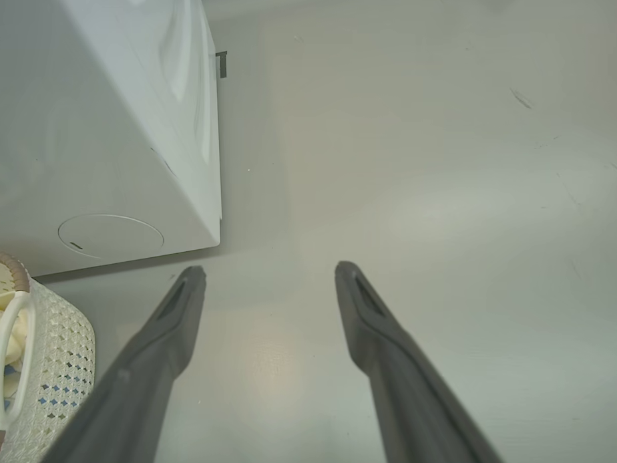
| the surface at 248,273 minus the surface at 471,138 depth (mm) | -81 |
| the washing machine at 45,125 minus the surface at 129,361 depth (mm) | 123 |
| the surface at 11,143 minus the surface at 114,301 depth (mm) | -185 |
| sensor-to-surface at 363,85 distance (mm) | 533 |
